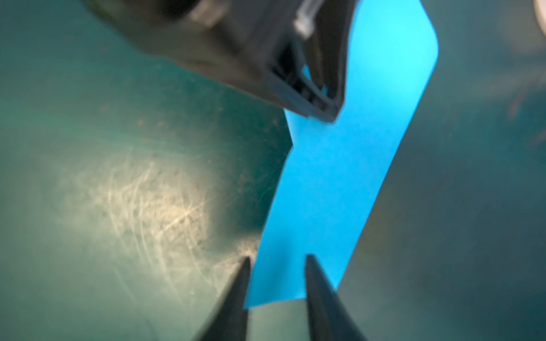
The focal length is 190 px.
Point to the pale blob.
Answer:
(541, 14)

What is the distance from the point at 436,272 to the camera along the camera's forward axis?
0.580ft

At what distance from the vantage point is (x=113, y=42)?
124mm

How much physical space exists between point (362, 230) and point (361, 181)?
39 mm

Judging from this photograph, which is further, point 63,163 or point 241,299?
point 63,163

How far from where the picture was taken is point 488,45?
18.5 centimetres

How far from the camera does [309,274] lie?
80 mm

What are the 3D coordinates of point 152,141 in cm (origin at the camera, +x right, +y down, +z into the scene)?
(-8.3, -1.1, 13.0)

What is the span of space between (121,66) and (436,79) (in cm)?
25.3

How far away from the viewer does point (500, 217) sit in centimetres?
19.2

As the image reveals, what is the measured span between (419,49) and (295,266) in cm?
20.1

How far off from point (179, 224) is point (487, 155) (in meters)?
0.285

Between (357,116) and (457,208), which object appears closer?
(357,116)

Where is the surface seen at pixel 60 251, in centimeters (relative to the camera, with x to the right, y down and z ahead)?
(-13.6, 5.5, 12.1)

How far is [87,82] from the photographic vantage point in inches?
4.80

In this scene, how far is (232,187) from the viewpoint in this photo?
0.141m

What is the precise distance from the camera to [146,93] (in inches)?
5.06

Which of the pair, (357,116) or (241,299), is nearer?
(241,299)
